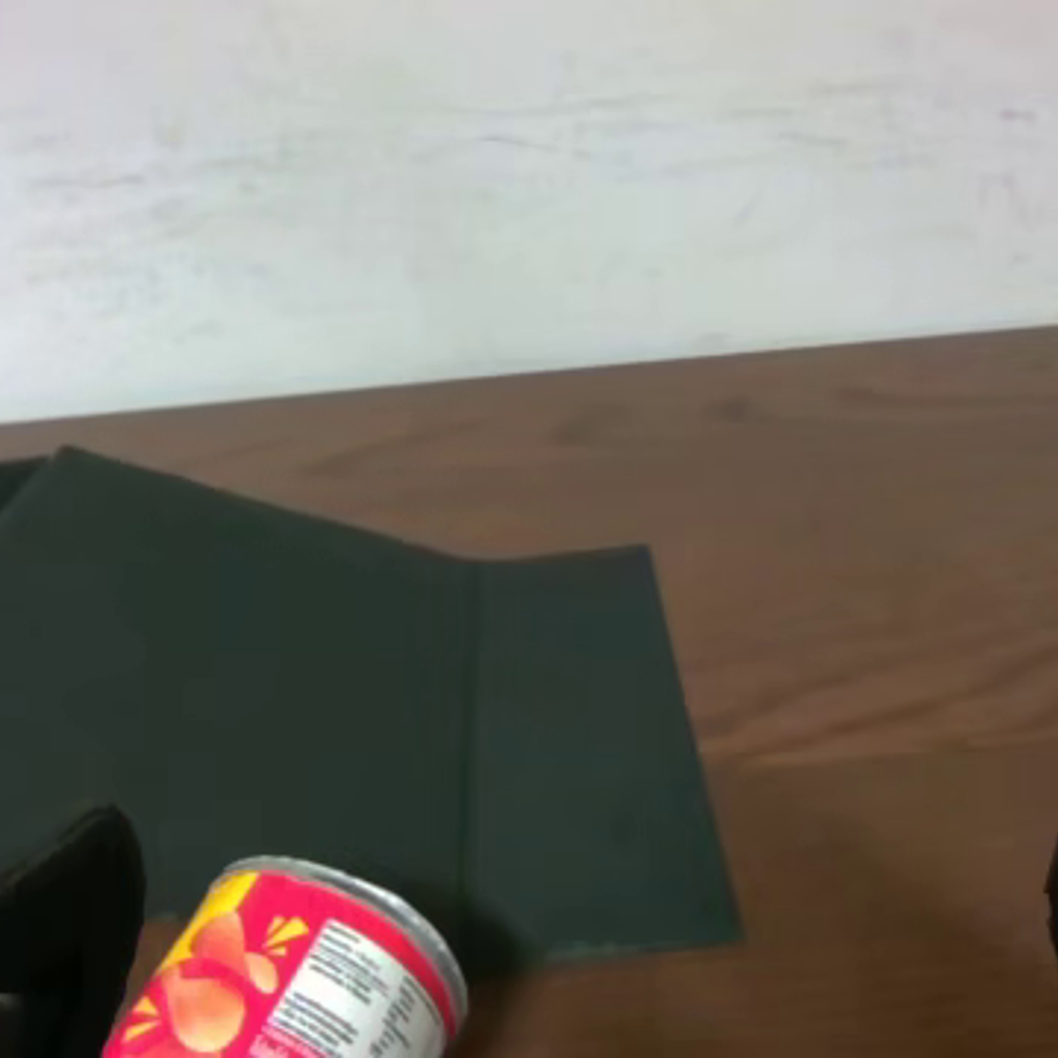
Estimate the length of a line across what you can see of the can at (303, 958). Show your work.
Actual span ≈ 6.1 cm
Endpoints: (166, 958), (454, 958)
Apparent span = 454 − 166 = 288 px
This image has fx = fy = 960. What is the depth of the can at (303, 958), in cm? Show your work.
Distance = focal length × actual span ÷ apparent span = 960 × 6.1 ÷ 288 = 20.3 cm
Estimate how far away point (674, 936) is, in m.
0.267
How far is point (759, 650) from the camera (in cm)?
36.7
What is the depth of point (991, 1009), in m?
0.242
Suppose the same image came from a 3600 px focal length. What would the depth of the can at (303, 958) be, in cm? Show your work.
Distance = focal length × actual span ÷ apparent span = 3600 × 6.1 ÷ 288 = 76.2 cm
